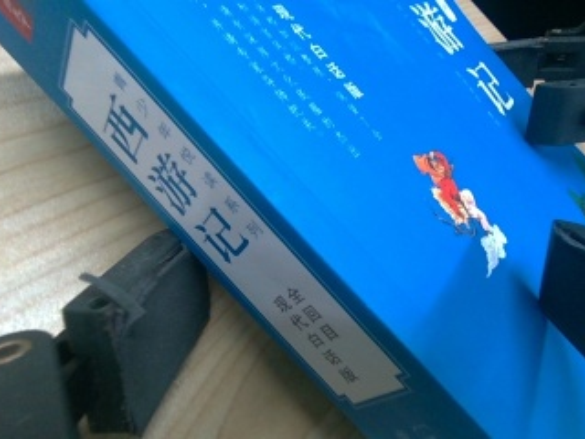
What's the distance between the point at <28, 200> and the point at <183, 311>?
Options: 48 millimeters | 103 millimeters
48 millimeters
Distance to the point at <499, 48> exceeds distance to the point at <247, 408> by how much?
Options: 137 millimeters | 92 millimeters | 205 millimeters | 305 millimeters
92 millimeters
Tell me how far it is between the point at <247, 408> and the point at <499, 48>.
Options: 95 millimeters | 196 millimeters | 405 millimeters | 838 millimeters
196 millimeters
Which one is deeper in the image, the point at <229, 306> or the point at <308, 258>?
Options: the point at <308, 258> | the point at <229, 306>
the point at <229, 306>
